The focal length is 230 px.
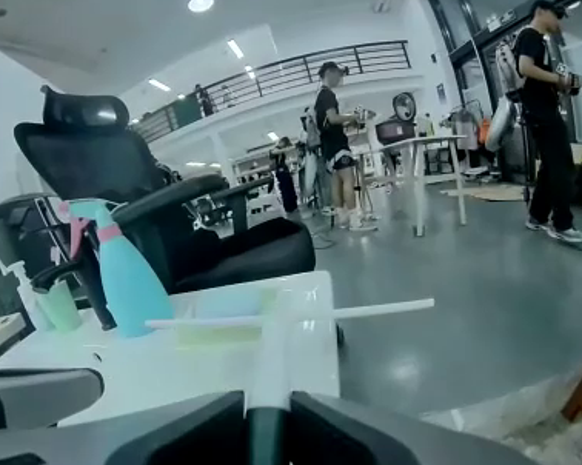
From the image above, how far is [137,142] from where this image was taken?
2.628ft

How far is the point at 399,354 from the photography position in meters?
0.713

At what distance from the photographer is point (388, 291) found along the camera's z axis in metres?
1.136

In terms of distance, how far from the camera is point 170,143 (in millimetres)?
5237

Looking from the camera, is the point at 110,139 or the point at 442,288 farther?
the point at 442,288

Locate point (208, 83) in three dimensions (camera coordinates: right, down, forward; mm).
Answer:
(-1853, -3598, 5081)

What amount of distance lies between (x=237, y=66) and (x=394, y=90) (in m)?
3.470

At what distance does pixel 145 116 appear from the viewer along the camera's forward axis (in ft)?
16.881

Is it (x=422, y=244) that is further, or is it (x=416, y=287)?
(x=422, y=244)

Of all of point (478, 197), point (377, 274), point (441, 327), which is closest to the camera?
point (441, 327)

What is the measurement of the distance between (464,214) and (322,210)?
194.2 centimetres

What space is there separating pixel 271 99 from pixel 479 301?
5.303 metres

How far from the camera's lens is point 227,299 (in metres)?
0.261

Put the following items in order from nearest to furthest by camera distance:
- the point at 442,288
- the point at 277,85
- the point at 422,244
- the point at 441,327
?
the point at 441,327 < the point at 442,288 < the point at 422,244 < the point at 277,85

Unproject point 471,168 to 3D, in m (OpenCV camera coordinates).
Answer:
(3.277, -1.289, 3.777)

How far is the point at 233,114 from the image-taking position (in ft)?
16.498

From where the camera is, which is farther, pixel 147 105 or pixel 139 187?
pixel 147 105

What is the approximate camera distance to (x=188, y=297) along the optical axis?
1.040 ft

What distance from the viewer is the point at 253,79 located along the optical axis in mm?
4992

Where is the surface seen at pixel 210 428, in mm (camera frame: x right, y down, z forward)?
(-29, 70, 62)

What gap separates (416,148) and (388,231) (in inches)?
29.48

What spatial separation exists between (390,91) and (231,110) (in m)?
3.417

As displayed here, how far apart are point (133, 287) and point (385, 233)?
6.776ft
